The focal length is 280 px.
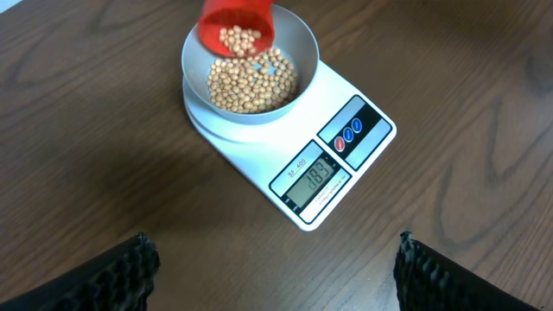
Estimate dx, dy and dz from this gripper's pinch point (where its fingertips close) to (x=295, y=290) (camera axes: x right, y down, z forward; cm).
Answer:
(1.7, 9.2, 16.6)

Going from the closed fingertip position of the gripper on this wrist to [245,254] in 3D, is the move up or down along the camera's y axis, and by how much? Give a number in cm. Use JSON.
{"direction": "down", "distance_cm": 6.1}

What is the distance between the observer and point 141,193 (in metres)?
0.286

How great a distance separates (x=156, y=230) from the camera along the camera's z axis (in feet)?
0.902

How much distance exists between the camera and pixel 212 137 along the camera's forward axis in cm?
28.4

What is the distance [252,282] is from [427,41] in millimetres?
356

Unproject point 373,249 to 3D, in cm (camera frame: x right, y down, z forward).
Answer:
(9.3, 9.2, 27.5)

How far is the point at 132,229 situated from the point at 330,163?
20.7 cm

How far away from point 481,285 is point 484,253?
27.0cm

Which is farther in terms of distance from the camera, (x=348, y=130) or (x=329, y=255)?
(x=348, y=130)

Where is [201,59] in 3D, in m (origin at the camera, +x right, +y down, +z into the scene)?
(-0.073, -0.092, 0.267)

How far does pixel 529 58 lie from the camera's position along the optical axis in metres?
0.355

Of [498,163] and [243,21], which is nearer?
[243,21]

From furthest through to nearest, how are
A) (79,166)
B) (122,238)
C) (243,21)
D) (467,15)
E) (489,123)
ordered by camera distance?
(467,15), (489,123), (79,166), (122,238), (243,21)

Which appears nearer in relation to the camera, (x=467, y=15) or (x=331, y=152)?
(x=331, y=152)

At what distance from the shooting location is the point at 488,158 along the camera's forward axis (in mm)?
310

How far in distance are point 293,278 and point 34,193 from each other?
0.275m

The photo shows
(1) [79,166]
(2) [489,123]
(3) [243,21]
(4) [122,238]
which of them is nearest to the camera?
(3) [243,21]

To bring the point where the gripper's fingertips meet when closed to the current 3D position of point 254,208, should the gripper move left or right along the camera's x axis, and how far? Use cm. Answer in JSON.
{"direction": "left", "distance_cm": 2.4}

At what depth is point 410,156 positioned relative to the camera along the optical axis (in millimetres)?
308

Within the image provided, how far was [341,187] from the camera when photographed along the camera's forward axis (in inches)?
11.00

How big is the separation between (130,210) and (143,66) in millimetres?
172

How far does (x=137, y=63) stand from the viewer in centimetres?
33.6

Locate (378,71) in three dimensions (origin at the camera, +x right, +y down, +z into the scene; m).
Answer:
(0.121, -0.104, 0.342)

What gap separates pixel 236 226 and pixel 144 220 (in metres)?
0.091

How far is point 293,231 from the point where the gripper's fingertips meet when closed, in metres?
0.189

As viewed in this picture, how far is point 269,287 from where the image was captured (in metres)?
0.262
